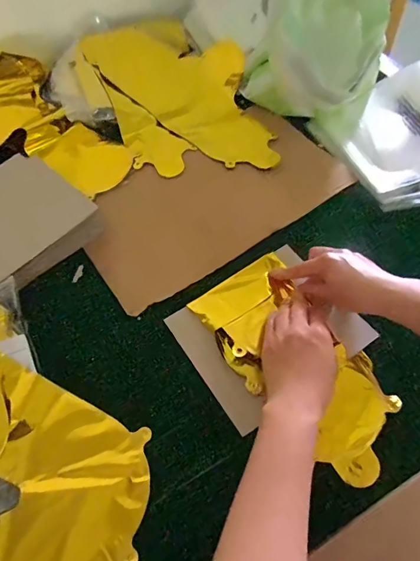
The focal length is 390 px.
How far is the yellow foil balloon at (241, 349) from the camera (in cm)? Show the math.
Endpoints: (206, 291), (377, 480)
True size ≈ 28.0 cm
Size in pixels = √((377 − 206)² + (480 − 291)²) = 255 px
Distance = focal length × true size / size in pixels = 390 × 28.0 / 255 = 42.8 cm
